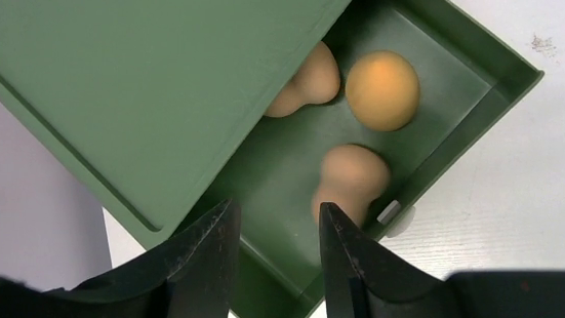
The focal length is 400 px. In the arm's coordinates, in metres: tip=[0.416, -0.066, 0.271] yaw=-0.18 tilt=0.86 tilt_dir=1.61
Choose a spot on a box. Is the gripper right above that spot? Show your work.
Box: at (139, 35)
Going straight down, the gripper lands at: (320, 185)
Error right in the image ≈ -0.083 m
Error up in the image ≈ 0.077 m
Image right, in the arm's axes = (cos(yaw), sin(yaw)) = (cos(-0.18), sin(-0.18)) = (0.984, -0.179)
Image up, in the arm's axes = (-sin(yaw), cos(yaw)) = (0.179, 0.984)
Move = error right · image right + error up · image up = -0.083 · (0.984, -0.179) + 0.077 · (0.179, 0.984) = (-0.068, 0.091) m
Target = tip + move = (0.416, -0.066) + (-0.068, 0.091) = (0.348, 0.025) m
Distance to move = √((-0.068)² + 0.091²) = 0.114 m
Lined up (within 0.02 m)? 0.114 ≥ 0.02, so no
